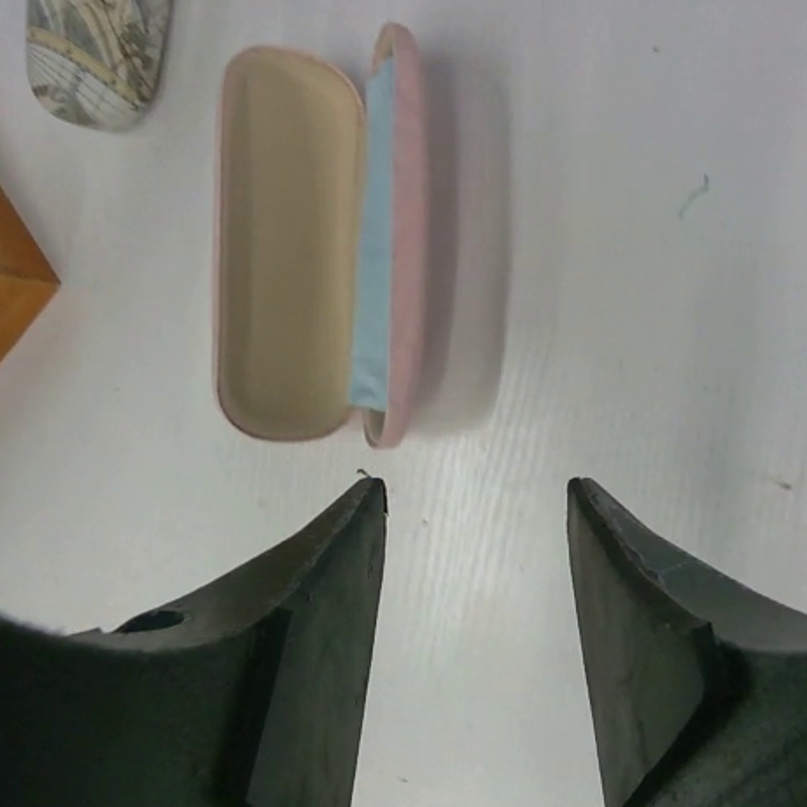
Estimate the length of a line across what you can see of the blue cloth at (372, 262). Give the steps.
Physical size ≈ 13.4 cm
Edge pixels: (368, 406), (379, 69)
Apparent size = √((379 - 368)² + (406 - 69)²) = 337 px
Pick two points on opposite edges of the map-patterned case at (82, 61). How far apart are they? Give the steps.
Physical size ≈ 6.1 cm
Edge pixels: (27, 61), (161, 61)
Apparent size = 161 - 27 = 134 px
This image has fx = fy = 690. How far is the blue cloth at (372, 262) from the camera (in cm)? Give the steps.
Distance = focal length · physical size / apparent size = 690 · 13.4 / 337 = 27.4 cm
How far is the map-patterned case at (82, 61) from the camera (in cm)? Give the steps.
Distance = focal length · physical size / apparent size = 690 · 6.1 / 134 = 31.4 cm
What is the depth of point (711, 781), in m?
0.07
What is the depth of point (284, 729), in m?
0.07
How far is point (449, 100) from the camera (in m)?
0.29
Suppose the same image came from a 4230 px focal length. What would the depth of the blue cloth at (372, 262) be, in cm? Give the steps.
Distance = focal length · physical size / apparent size = 4230 · 13.4 / 337 = 168.2 cm
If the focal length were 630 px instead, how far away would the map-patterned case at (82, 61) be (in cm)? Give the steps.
Distance = focal length · physical size / apparent size = 630 · 6.1 / 134 = 28.7 cm
